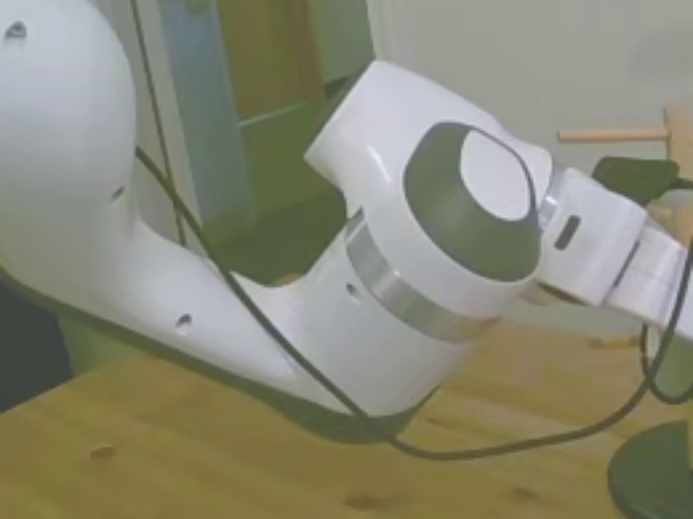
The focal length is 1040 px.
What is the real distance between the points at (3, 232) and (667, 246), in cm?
33.8
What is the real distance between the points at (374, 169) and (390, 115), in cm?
4.0
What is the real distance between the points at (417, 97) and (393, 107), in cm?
2.0
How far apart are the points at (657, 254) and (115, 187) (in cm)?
28.9
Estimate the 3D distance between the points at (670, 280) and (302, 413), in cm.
21.3
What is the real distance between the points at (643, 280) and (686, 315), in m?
0.03
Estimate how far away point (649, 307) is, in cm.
57.3
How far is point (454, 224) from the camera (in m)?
0.51
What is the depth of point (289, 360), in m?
0.56
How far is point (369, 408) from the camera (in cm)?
55.7
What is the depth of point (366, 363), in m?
0.54
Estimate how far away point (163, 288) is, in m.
0.52
